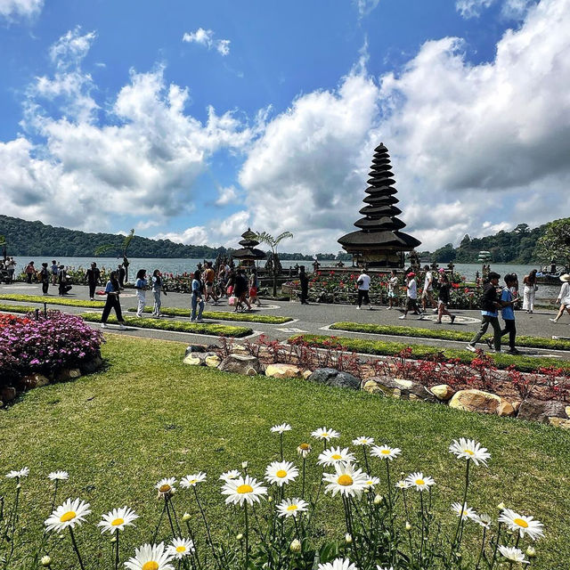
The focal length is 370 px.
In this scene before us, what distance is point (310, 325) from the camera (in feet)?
45.6

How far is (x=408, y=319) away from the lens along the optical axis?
618 inches

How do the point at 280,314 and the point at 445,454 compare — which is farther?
the point at 280,314

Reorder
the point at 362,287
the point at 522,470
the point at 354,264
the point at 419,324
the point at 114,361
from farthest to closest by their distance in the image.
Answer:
the point at 354,264 > the point at 362,287 > the point at 419,324 > the point at 114,361 > the point at 522,470

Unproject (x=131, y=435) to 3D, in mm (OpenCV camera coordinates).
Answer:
(-2025, 1978, 4848)

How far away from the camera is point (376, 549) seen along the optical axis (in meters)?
1.89

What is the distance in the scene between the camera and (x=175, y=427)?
5059 mm

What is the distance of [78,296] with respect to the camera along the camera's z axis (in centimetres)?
2347

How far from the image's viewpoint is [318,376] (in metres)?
7.07

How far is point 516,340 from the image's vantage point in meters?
11.0

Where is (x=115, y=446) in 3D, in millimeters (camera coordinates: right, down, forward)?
(-2096, 1997, 4543)

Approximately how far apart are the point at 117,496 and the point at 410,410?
4155mm

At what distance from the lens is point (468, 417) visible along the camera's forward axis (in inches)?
215

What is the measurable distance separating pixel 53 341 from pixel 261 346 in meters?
4.71

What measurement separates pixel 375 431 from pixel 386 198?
127ft

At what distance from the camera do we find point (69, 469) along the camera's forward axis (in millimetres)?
4016

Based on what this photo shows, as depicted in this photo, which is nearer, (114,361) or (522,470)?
(522,470)

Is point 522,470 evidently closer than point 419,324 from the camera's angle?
Yes

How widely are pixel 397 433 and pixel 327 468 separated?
126 centimetres

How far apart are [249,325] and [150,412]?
8.20m

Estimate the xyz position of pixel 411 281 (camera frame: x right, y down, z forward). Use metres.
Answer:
(5.40, -0.13, 15.64)

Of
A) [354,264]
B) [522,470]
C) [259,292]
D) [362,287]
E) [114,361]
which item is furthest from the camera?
[354,264]

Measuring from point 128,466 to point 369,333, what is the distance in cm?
944
